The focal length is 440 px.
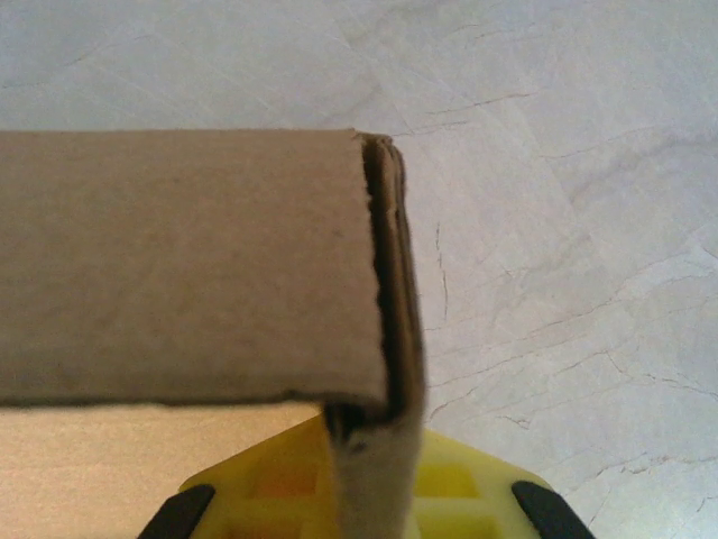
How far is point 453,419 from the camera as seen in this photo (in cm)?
21.2

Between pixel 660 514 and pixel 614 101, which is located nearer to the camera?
pixel 614 101

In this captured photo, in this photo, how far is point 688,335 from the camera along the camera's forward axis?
26.6 cm

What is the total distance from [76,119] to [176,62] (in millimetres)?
42

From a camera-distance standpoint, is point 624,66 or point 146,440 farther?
point 624,66

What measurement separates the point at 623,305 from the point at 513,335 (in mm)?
77

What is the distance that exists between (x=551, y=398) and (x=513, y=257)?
7.8cm

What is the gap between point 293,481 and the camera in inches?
2.83

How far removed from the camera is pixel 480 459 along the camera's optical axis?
0.229ft

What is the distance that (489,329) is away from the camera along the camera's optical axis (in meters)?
0.217

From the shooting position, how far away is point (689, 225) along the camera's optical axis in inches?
10.38

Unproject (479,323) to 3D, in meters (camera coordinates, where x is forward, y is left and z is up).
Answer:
(0.215, -0.061, -0.026)

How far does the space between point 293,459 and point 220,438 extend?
11.8 centimetres

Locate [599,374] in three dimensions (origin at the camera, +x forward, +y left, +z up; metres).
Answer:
(0.242, -0.136, -0.057)

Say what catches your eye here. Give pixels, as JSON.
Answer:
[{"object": "folded panel", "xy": [180, 258]}]

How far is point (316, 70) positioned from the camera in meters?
0.185

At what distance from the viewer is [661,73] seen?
0.827 feet

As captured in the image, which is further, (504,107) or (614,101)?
(614,101)
